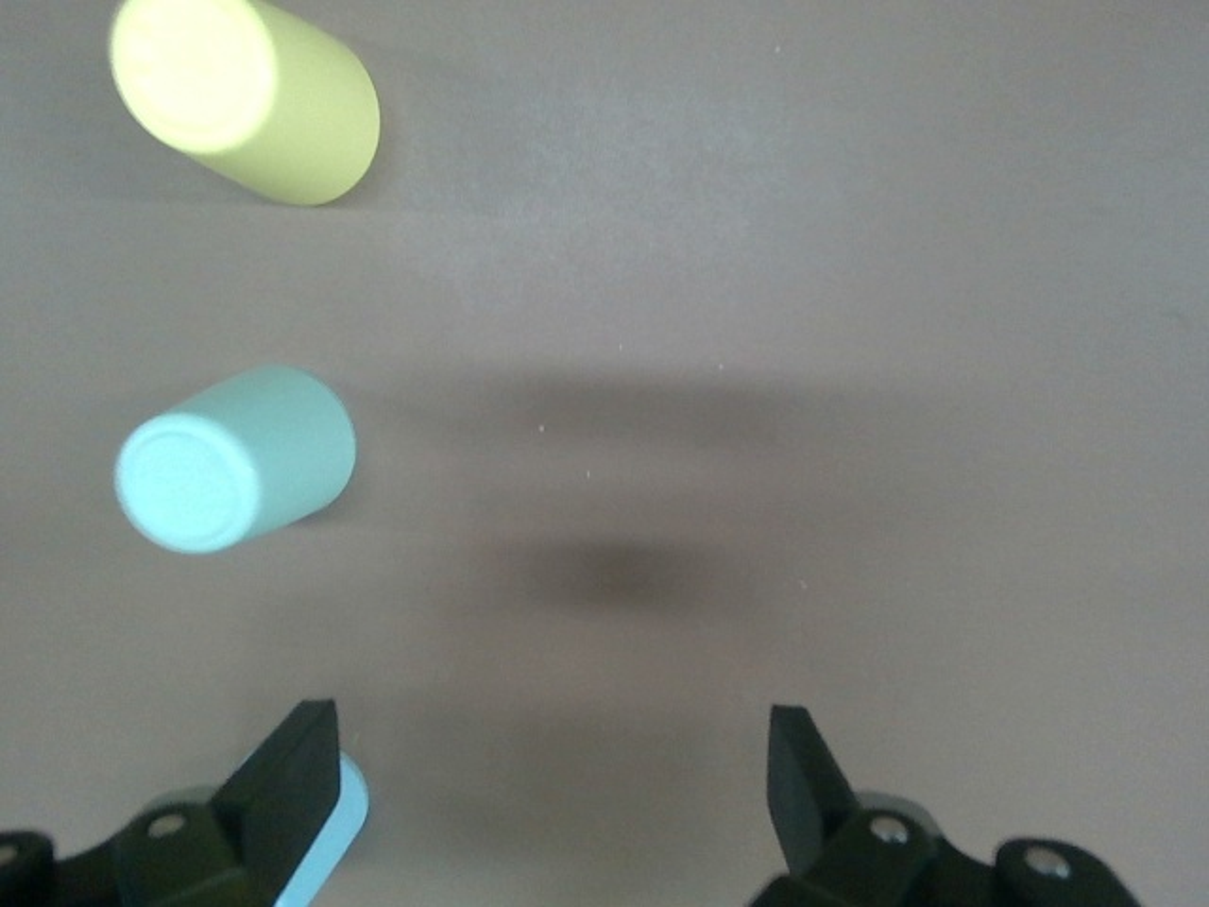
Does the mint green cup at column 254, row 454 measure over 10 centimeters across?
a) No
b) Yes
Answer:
a) No
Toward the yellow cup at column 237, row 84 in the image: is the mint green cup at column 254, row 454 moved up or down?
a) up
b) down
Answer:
a) up
